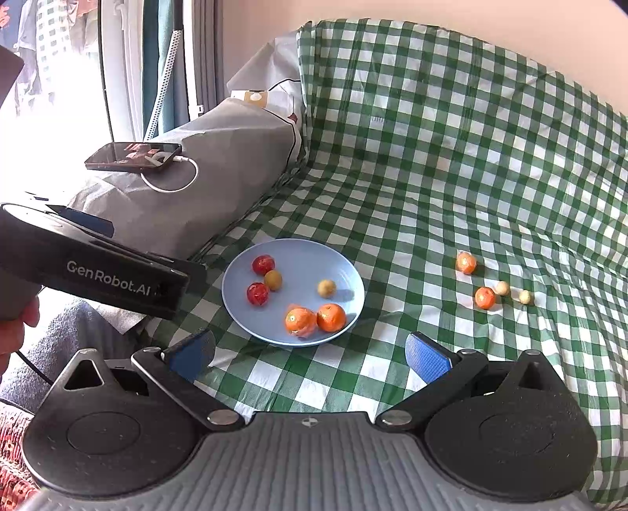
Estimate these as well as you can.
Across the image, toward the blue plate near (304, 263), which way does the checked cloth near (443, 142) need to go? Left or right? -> left
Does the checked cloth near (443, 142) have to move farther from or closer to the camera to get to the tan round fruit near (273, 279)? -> closer
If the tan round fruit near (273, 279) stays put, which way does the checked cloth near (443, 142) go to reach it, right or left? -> left
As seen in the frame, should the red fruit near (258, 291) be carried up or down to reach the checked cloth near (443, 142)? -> up
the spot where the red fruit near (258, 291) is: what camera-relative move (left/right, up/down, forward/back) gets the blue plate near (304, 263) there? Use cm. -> left by 5.9 centimetres, down by 3.7 centimetres, back by 7.3 centimetres
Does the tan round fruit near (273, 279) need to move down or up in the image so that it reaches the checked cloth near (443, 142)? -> up
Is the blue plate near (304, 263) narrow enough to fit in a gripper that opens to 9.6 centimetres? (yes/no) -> no
